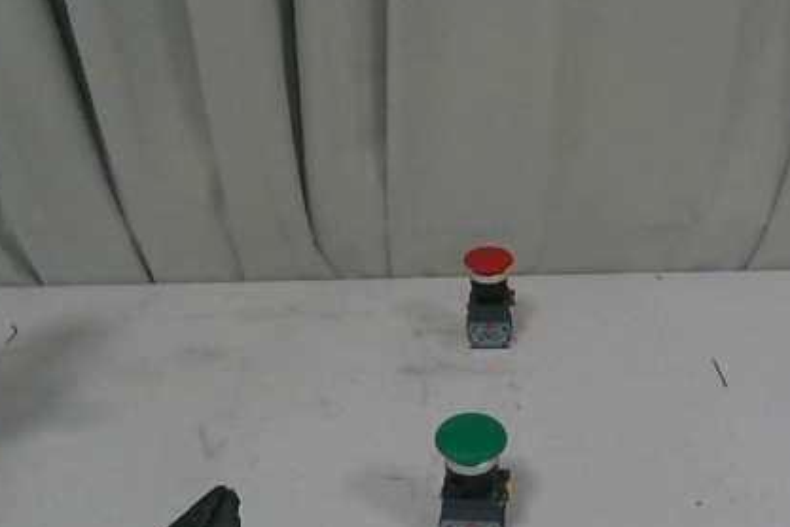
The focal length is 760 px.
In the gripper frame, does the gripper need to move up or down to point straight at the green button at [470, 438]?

down

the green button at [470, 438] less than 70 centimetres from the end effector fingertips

yes

